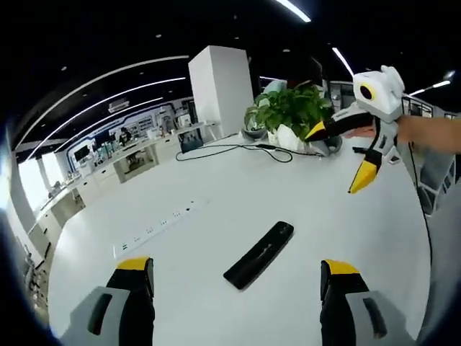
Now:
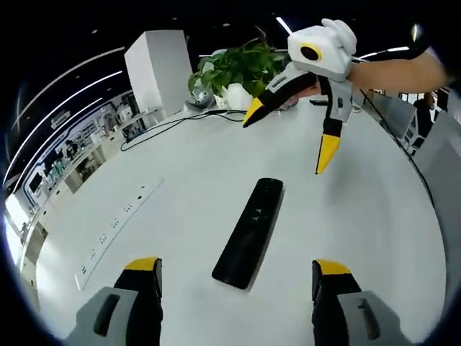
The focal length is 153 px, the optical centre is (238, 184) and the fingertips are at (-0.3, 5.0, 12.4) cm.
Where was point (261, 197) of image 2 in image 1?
[274, 235]
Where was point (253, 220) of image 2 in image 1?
[262, 250]
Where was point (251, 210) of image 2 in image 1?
[264, 242]
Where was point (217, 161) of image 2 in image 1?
[255, 196]
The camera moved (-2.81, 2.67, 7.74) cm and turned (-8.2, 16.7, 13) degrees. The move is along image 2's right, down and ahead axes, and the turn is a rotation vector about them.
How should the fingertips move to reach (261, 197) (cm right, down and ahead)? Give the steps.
Match in image 1: (274, 235)
Lens distortion: too large to triangulate
Estimated depth ≈ 20.3 cm
Right of the camera = (x − centre x) × depth ÷ focal length = (261 − 238) × 20.3 ÷ 153 = 3.1 cm
Down from the camera = (y − centre y) × depth ÷ focal length = (197 − 184) × 20.3 ÷ 153 = 1.7 cm
Offset = (right, down, depth) − fingertips = (3.1, 1.7, 20.3) − (-0.3, 5.0, 12.4) = (3.4, -3.3, 7.9) cm
Is that point where the fingertips would close? no
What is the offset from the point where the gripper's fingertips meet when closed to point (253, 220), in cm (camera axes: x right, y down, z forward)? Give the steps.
Match in image 1: (262, 250)
Lens distortion: too large to triangulate
Estimated depth ≈ 17.7 cm
Right of the camera = (x − centre x) × depth ÷ focal length = (253 − 238) × 17.7 ÷ 153 = 1.7 cm
Down from the camera = (y − centre y) × depth ÷ focal length = (220 − 184) × 17.7 ÷ 153 = 4.2 cm
Offset = (right, down, depth) − fingertips = (1.7, 4.2, 17.7) − (-0.3, 5.0, 12.4) = (2.0, -0.8, 5.3) cm
Is that point where the fingertips would close? no
